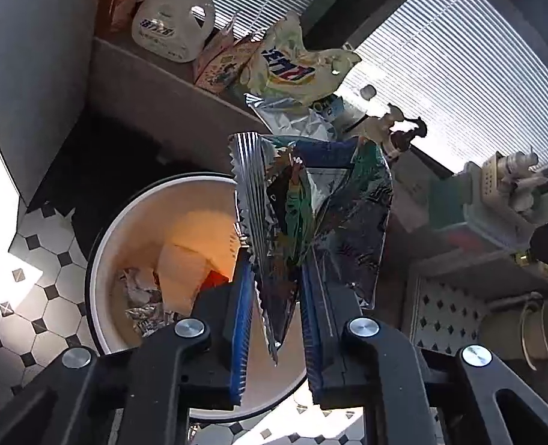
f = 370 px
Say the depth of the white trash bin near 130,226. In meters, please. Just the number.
0.339

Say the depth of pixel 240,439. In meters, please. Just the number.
0.957

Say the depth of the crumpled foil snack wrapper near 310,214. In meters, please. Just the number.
0.110

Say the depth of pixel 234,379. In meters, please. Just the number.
0.071

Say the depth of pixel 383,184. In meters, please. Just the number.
0.119

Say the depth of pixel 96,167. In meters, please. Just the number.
0.959

